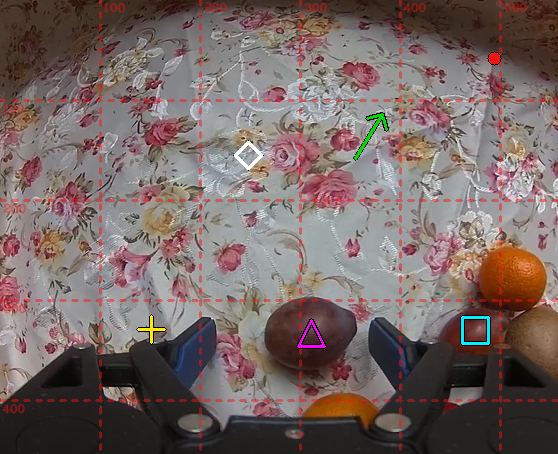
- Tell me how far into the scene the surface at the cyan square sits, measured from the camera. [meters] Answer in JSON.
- {"estimate_m": 0.135}
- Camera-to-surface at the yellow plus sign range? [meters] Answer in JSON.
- {"estimate_m": 0.164}
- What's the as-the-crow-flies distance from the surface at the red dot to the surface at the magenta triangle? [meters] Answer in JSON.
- {"estimate_m": 0.256}
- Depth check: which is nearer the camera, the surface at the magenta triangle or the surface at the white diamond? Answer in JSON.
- {"estimate": "surface at the magenta triangle"}
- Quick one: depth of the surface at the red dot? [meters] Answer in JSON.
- {"estimate_m": 0.208}
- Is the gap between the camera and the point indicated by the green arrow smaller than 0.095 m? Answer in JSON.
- {"estimate": false}
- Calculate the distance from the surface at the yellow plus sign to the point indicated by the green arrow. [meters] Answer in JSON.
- {"estimate_m": 0.184}
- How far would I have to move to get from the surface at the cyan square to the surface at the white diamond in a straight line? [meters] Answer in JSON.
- {"estimate_m": 0.153}
